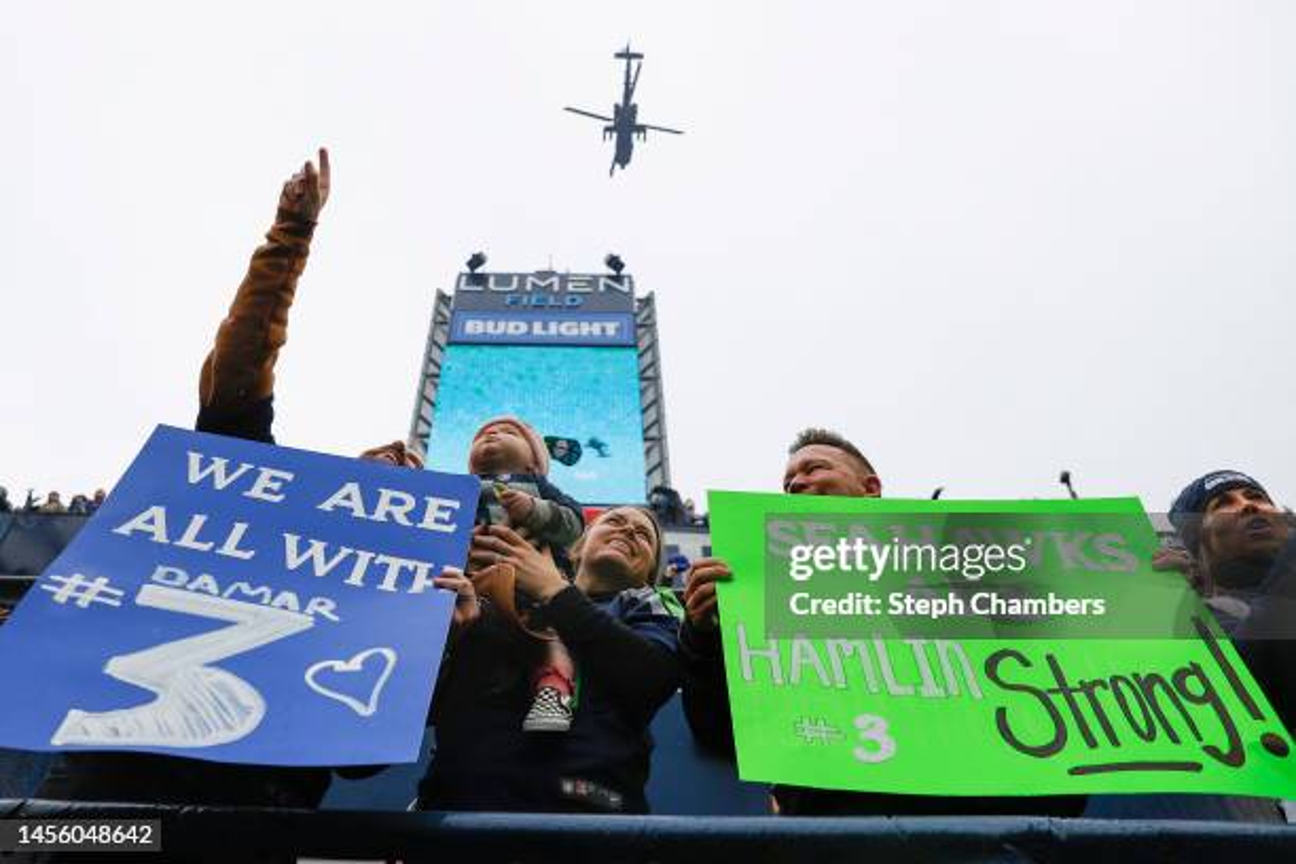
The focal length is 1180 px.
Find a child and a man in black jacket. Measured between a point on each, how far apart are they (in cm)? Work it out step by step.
Child: at (541, 526), depth ≈ 220.2 cm
Man in black jacket: at (706, 655), depth ≈ 193.4 cm
Difference across the image ≈ 35.0 cm
Depth difference = 220.2 − 193.4 = 26.8 cm
Total distance = √(difference across the image² + depth difference²) = √(35.0² + 26.8²) = 44.1 cm
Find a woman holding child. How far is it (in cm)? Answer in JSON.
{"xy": [602, 661], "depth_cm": 188.5}
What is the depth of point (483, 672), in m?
1.949
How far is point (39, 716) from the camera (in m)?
1.441
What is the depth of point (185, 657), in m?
1.540
